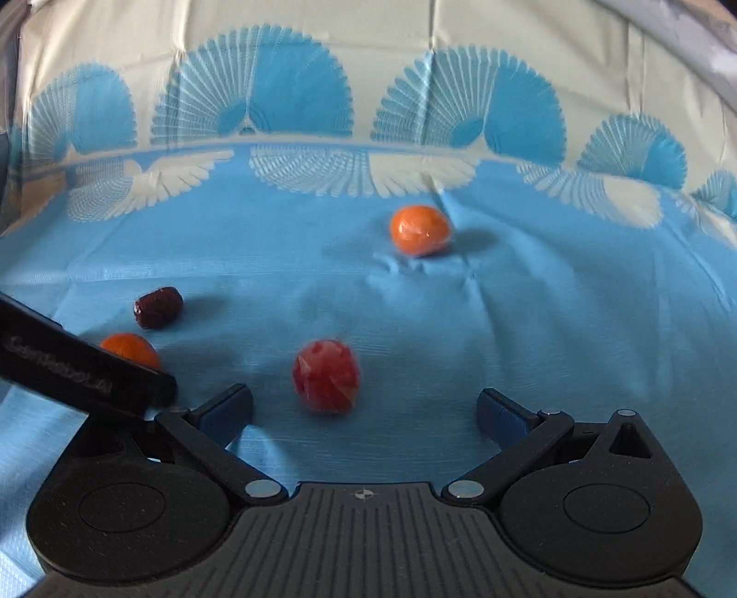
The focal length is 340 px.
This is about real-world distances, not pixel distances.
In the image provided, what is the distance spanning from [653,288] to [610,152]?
29.5cm

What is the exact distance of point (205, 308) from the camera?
0.591 feet

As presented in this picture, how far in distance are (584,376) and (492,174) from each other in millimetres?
259

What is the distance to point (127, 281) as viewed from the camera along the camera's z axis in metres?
0.199

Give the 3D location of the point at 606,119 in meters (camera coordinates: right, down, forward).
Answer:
(0.338, -0.265, 0.342)

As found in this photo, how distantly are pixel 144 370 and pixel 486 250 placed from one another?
0.694 ft

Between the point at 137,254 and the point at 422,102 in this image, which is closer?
the point at 137,254

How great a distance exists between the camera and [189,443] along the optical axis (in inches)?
2.76

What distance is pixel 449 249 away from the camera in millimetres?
224

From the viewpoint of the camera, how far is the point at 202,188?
0.999 feet

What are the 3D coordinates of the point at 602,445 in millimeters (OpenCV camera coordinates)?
(57, 33, 64)

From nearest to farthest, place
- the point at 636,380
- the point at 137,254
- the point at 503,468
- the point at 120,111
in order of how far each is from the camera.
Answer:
the point at 503,468 < the point at 636,380 < the point at 137,254 < the point at 120,111

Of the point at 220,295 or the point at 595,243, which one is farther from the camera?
the point at 595,243

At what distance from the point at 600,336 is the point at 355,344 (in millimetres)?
140

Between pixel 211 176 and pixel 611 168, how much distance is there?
1.750 feet

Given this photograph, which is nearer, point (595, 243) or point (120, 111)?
point (595, 243)

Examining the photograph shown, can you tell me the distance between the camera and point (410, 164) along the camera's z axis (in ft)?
1.113

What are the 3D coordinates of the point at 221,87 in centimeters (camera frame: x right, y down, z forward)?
(-17.5, -26.7, 32.7)

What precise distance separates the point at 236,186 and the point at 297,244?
0.134m

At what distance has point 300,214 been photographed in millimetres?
259

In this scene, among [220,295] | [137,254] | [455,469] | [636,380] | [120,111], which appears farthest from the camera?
[120,111]

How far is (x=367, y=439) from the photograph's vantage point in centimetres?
12.8

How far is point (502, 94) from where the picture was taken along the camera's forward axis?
0.340m
